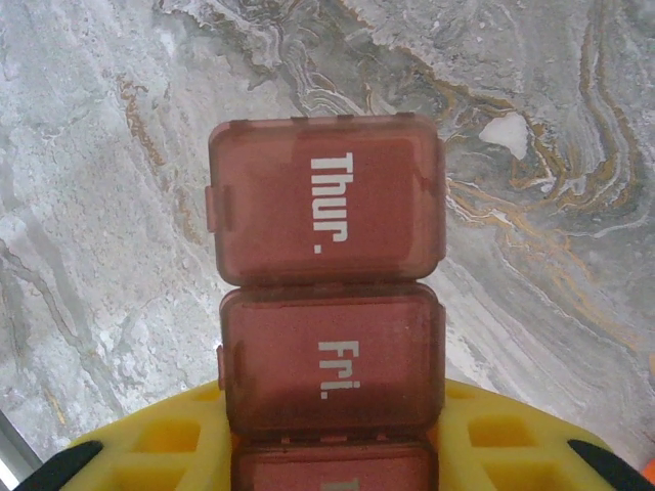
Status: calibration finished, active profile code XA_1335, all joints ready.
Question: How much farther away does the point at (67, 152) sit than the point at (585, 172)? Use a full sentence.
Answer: The depth of the point at (67, 152) minus the depth of the point at (585, 172) comes out to 90mm.

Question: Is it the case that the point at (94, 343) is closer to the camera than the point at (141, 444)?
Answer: No.

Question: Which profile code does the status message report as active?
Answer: The active profile code is XA_1335.

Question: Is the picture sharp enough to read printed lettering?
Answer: Yes, the white lettering is clear enough to read.

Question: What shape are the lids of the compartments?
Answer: Rectangular with rounded corners

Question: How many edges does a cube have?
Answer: A cube has twelve edges.

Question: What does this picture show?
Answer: A reddish-brown pill organizer with compartments labelled by day is seen close up between yellow gripper fingers, above a grey marbled surface.

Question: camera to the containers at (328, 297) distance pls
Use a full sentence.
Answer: From where the picture was taken, the containers at (328, 297) are about 68mm away.

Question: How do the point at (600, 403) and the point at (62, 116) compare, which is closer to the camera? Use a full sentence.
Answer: Of the point at (600, 403) and the point at (62, 116), the shallower in depth is the point at (600, 403).

